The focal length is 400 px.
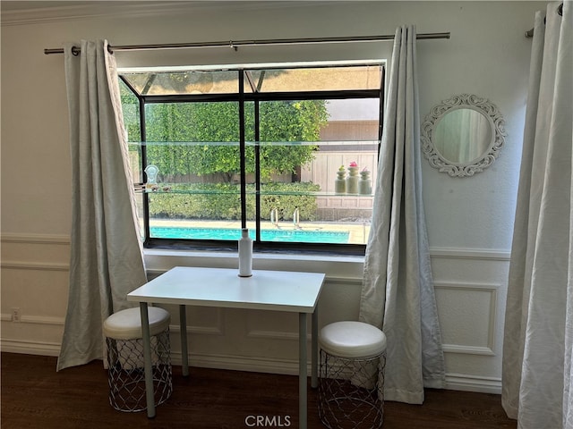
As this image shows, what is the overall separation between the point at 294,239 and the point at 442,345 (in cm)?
114

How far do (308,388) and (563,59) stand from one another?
2.15 m

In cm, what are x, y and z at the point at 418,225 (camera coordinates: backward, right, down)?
(-223, 75, 6)

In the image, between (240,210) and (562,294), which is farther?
(240,210)

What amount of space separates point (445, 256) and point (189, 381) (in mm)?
1765

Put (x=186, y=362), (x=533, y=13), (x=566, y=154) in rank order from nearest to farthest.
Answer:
1. (x=566, y=154)
2. (x=533, y=13)
3. (x=186, y=362)

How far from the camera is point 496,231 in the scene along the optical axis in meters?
2.29

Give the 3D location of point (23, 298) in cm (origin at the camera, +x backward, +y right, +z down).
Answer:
(-287, -191, 61)

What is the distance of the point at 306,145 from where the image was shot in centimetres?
267

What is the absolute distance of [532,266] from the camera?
194 centimetres

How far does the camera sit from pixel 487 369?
238cm

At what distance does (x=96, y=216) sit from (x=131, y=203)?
0.74 feet

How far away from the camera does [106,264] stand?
2.56 m

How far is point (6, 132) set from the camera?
2715 millimetres

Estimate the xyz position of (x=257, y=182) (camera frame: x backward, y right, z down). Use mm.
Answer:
(-2738, -202, -220)

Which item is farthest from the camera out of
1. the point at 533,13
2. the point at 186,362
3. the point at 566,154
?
the point at 186,362

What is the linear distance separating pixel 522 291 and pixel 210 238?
196cm

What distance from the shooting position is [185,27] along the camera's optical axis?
8.11ft

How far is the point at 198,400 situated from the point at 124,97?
80.5 inches

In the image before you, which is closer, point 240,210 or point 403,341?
point 403,341

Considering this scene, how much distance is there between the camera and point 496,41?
7.20 ft

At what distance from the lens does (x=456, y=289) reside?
2.35 meters

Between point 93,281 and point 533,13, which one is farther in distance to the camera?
point 93,281
